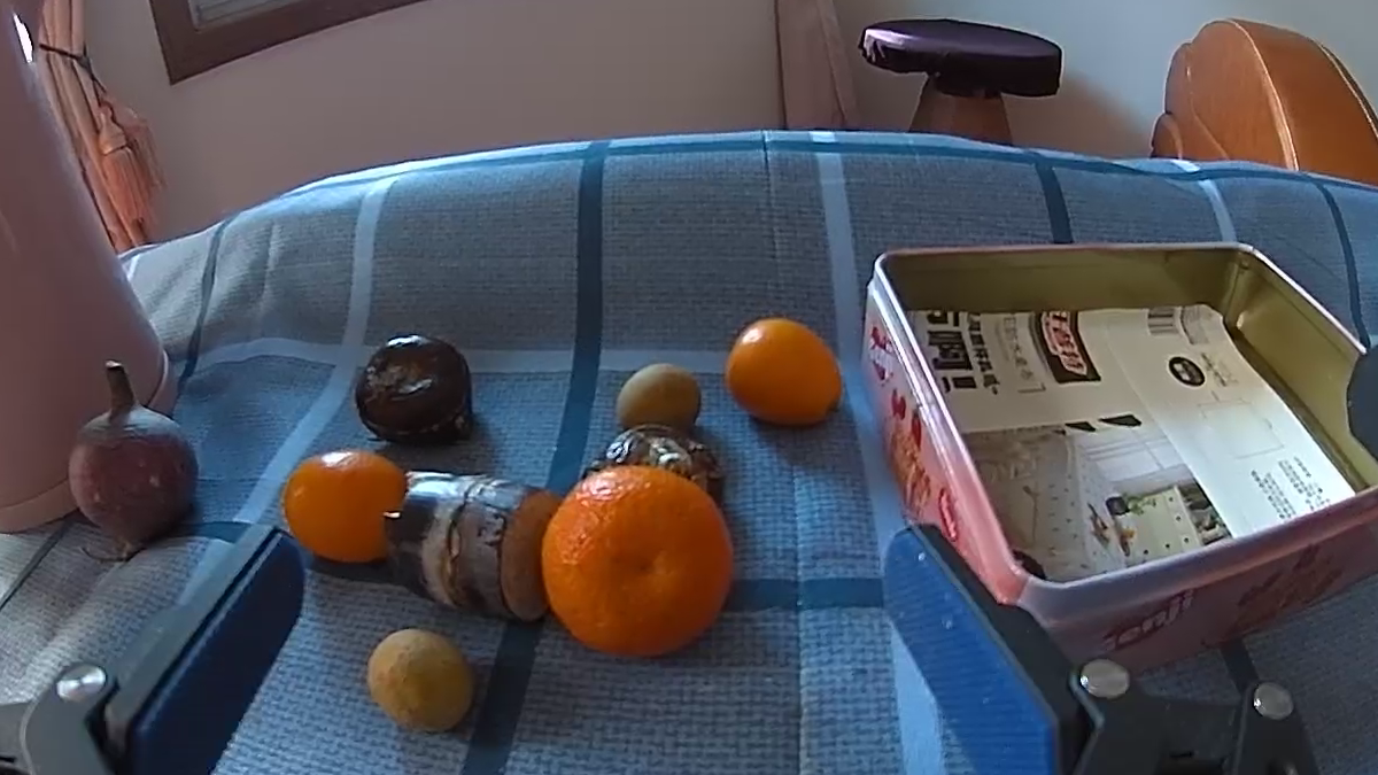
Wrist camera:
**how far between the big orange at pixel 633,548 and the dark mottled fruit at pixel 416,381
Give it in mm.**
Roughly 120 mm.

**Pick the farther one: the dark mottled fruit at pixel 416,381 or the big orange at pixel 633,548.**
Looks like the dark mottled fruit.

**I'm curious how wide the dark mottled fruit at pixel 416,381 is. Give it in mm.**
Maybe 43 mm.

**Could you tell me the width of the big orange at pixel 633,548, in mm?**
Approximately 46 mm.

